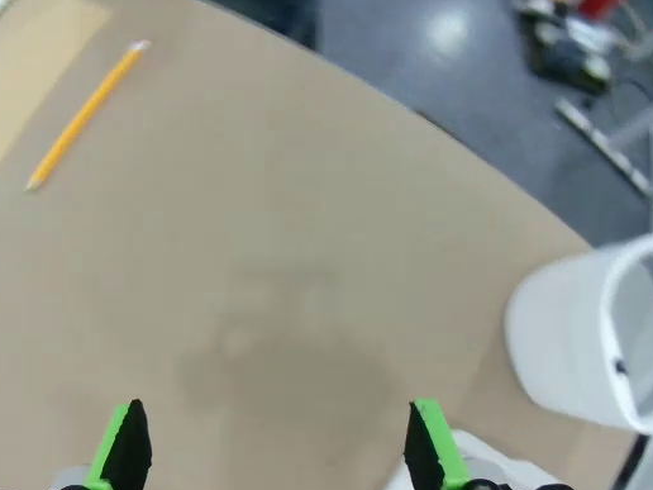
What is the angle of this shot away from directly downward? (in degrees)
13 degrees

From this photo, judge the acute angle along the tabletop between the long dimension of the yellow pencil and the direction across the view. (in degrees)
58 degrees

